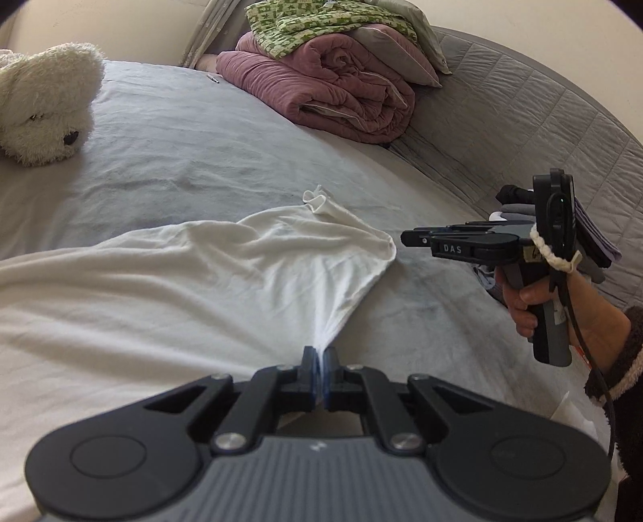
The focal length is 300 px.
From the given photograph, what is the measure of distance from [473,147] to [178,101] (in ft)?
2.81

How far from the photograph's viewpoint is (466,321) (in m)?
0.30

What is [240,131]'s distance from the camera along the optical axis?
448 mm

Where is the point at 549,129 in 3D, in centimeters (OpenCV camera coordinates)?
(74.3, -49.2, 65.0)

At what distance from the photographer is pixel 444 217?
0.60m

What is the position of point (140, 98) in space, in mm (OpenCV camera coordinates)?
(-331, -346, 408)

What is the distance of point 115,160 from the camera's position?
22.7 cm

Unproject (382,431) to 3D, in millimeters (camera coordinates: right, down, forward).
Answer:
(15, 35, 63)

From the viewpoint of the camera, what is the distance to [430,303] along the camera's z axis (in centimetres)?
28.6

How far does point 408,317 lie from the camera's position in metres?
0.25

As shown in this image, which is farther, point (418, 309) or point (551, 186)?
point (418, 309)

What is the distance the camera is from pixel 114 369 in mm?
109

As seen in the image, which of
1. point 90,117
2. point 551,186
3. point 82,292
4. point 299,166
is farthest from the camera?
point 299,166

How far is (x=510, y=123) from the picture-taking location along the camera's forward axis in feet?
2.40

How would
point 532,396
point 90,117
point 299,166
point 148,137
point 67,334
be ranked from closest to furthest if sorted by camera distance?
point 67,334 → point 90,117 → point 532,396 → point 148,137 → point 299,166

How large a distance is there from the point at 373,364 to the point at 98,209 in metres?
0.23

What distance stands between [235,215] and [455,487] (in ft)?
0.81

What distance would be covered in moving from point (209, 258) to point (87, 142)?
23.3cm

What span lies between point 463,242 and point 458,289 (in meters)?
0.12

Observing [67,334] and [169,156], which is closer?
[67,334]

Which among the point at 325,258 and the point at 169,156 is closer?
the point at 325,258

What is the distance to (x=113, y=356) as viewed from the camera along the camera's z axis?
11.2cm

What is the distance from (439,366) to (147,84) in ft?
2.55
